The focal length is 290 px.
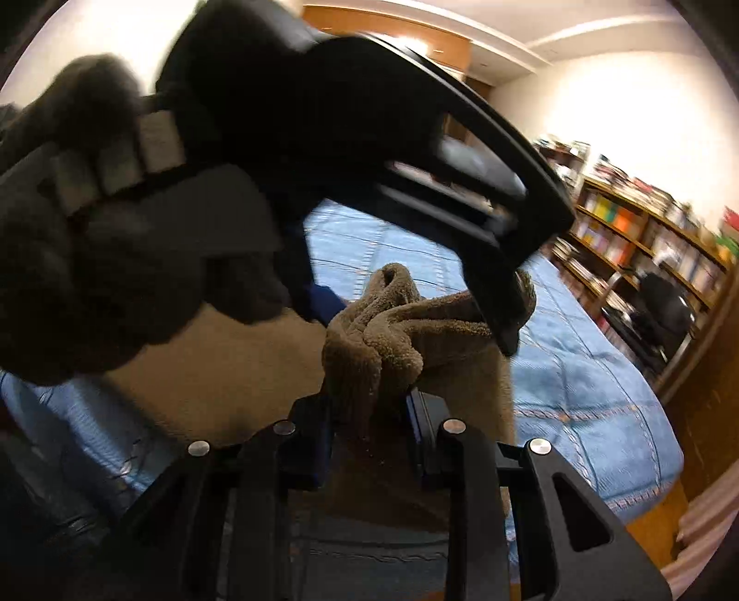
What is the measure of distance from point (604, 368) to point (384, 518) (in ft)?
1.296

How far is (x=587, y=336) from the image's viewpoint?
40.7cm

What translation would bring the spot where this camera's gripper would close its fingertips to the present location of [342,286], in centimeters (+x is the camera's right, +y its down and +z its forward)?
(-3.3, -6.0, 25.6)

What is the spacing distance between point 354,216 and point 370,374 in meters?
0.613

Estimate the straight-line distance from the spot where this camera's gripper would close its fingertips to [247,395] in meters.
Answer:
0.114

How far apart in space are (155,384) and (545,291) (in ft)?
2.198

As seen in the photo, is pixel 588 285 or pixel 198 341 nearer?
pixel 198 341

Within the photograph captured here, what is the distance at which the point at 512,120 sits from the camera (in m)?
3.307

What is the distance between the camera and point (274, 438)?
7.2 centimetres

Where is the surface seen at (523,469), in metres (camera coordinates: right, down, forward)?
(0.045, 0.048, 0.063)

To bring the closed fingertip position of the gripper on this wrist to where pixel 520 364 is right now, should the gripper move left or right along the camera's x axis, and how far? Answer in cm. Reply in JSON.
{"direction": "right", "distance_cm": 18.0}

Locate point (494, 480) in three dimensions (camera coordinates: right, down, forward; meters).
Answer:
(0.031, 0.043, 0.055)

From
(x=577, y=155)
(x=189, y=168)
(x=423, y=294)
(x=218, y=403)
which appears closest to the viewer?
(x=189, y=168)

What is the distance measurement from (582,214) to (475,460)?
9.080 ft

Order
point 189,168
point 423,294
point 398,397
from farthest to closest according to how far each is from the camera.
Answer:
point 423,294, point 398,397, point 189,168

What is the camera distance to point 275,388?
8.00 inches

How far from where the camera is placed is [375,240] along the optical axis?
1.835 feet

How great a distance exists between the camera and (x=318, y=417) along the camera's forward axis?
86 millimetres

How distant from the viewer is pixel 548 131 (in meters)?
2.504

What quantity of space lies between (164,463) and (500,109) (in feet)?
18.121

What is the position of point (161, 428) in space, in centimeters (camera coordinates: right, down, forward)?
(-15.0, 9.1, 15.4)

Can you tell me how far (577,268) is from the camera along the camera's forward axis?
188.8cm

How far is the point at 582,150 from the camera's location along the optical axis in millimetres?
1958

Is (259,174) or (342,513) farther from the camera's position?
(342,513)

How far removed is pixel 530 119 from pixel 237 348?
4.405 metres

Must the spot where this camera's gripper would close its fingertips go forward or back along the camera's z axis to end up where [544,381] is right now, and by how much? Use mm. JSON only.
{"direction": "forward", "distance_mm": 151}
